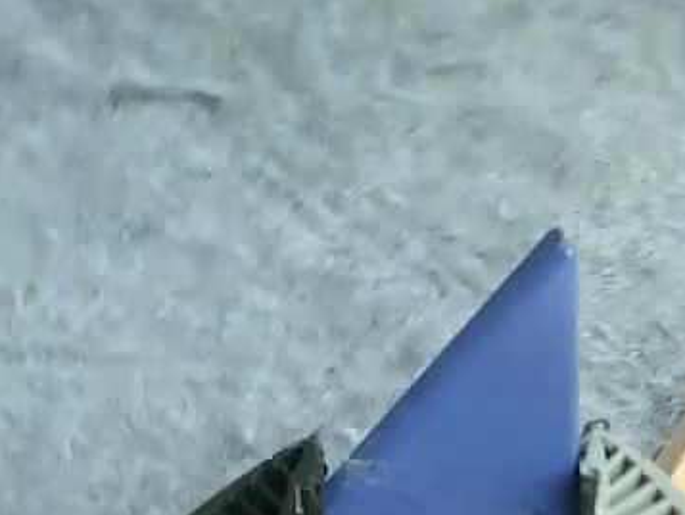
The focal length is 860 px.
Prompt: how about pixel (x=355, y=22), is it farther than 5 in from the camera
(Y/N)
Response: Y

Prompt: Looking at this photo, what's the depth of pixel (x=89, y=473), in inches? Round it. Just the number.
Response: 7

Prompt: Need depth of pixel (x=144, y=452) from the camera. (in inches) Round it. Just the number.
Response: 7

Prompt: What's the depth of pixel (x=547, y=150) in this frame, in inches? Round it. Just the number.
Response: 7

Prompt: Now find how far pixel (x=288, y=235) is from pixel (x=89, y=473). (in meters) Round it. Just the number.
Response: 0.06

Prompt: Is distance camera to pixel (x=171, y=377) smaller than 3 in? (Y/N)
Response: N

